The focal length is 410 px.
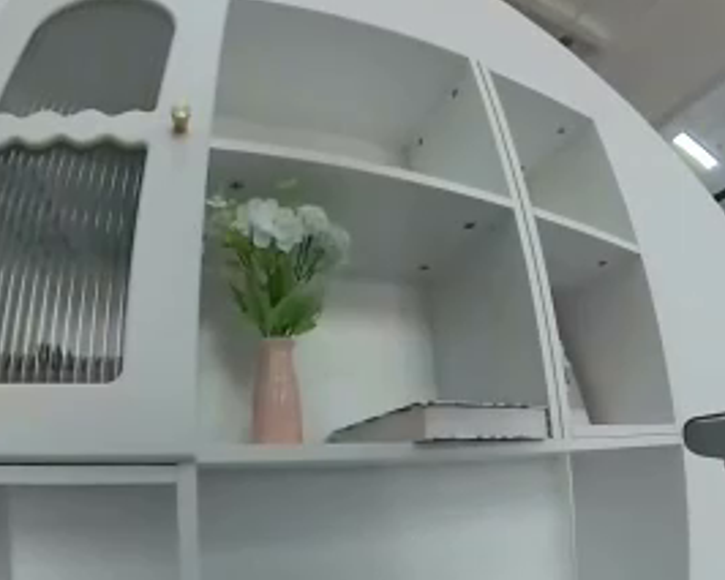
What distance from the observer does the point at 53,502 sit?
397 millimetres

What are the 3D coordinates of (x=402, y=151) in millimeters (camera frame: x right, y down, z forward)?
(81, -284, 868)

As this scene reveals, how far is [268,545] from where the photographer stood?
18.35 inches

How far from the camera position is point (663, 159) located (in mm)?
1470

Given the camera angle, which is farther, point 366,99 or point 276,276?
point 366,99

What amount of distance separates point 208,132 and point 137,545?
506 millimetres

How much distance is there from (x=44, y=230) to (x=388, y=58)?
58.2 centimetres

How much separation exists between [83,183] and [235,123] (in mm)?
445

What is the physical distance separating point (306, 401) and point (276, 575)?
0.835ft

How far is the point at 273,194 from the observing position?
0.491m

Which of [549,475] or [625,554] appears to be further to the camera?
[549,475]

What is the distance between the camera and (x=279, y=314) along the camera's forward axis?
45.7 cm

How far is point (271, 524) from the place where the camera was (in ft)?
1.581

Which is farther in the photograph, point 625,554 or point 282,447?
point 625,554

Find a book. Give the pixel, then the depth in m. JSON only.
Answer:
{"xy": [442, 426], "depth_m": 0.368}

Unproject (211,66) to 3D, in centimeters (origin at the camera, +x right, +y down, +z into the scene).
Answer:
(-16.4, -26.6, 46.0)

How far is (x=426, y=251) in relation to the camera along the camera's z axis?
647mm

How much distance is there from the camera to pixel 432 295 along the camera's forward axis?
721 mm
